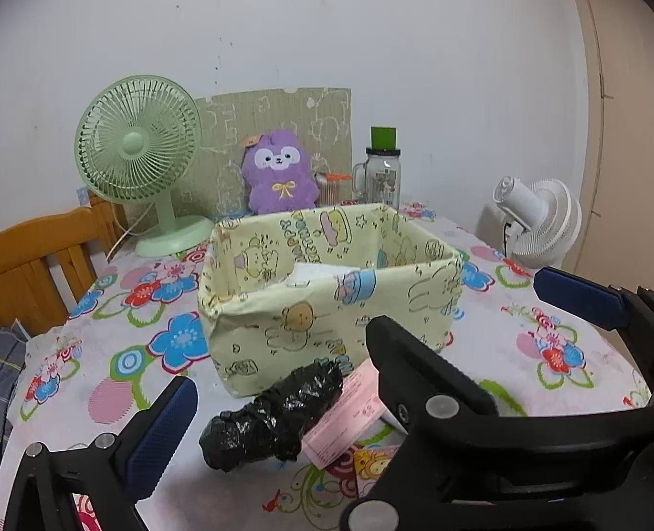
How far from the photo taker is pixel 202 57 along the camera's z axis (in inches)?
18.72

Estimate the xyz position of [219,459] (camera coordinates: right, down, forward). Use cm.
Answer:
(-6.3, 11.3, 13.7)

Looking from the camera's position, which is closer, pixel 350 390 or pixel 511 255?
pixel 350 390

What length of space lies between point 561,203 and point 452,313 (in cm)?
69.7

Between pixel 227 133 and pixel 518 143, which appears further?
pixel 518 143

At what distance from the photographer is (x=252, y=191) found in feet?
1.820

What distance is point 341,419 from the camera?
0.182 meters

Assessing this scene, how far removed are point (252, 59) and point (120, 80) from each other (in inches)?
12.41

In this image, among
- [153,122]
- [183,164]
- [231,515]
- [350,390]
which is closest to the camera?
[231,515]

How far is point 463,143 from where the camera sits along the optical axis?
73.2 cm

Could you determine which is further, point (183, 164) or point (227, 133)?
point (227, 133)

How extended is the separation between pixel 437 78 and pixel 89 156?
0.795m

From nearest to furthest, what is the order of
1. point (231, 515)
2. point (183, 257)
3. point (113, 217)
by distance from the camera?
point (231, 515) < point (183, 257) < point (113, 217)

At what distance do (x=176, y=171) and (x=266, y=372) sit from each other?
37.5cm

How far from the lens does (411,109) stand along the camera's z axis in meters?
0.658

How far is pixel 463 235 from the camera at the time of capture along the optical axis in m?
0.512

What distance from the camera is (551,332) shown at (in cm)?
26.4

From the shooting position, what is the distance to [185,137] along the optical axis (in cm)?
39.3

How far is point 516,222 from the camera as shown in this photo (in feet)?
2.325

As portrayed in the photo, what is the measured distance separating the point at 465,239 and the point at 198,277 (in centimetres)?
45.4

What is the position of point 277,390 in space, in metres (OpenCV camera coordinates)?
(-0.033, 0.083, 0.183)

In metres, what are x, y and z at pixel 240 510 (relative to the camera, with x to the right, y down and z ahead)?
(-0.053, 0.151, 0.129)

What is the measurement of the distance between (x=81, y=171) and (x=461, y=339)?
0.581 meters
